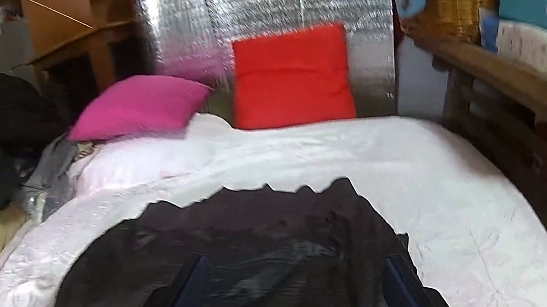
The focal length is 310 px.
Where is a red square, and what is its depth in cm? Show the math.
Pixel: (290, 80)
Edges: (235, 84), (347, 70)
Span in the image = √((347 - 235)² + (84 - 70)²) = 113 px
True span ≈ 38.8 cm
Distance from the camera = focal length · true span / span in the image = 310 · 38.8 / 113 = 106.4 cm
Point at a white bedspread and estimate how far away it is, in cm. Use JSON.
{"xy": [481, 245], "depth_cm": 41.4}
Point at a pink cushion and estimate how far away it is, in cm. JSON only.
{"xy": [138, 104], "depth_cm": 76.5}
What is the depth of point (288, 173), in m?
0.665
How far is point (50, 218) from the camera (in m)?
0.653
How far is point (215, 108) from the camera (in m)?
1.099
